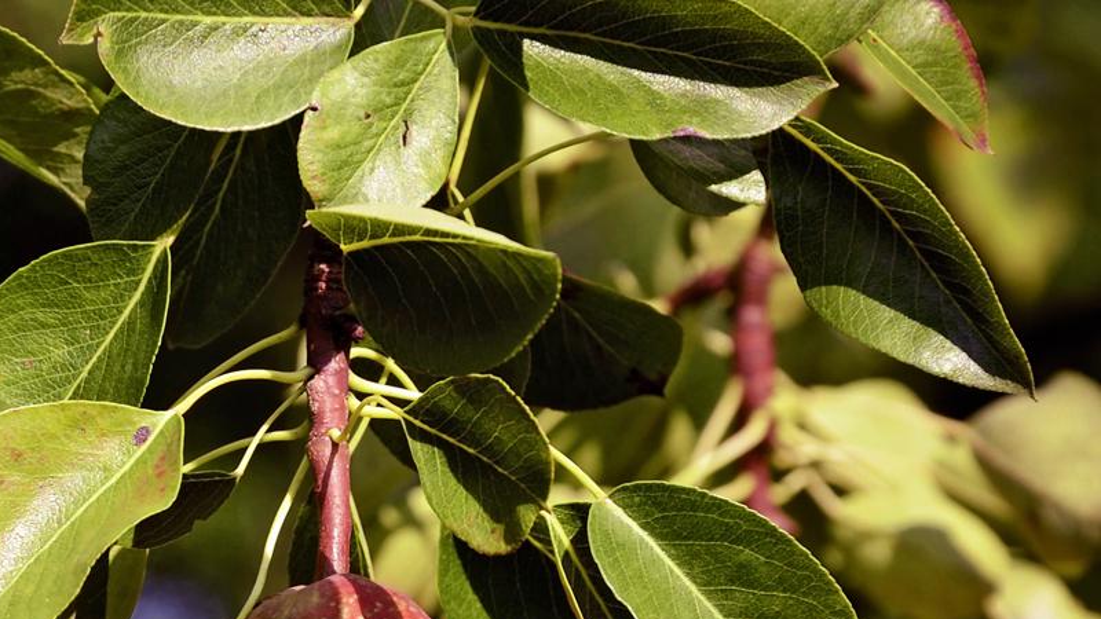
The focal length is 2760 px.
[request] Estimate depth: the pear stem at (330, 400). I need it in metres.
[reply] 0.417 metres
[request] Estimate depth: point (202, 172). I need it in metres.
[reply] 0.430 metres
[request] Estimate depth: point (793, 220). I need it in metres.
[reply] 0.425 metres
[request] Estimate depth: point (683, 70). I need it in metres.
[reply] 0.398 metres
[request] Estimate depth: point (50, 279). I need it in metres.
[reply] 0.416 metres
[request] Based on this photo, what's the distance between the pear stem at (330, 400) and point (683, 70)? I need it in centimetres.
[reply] 7.1 centimetres
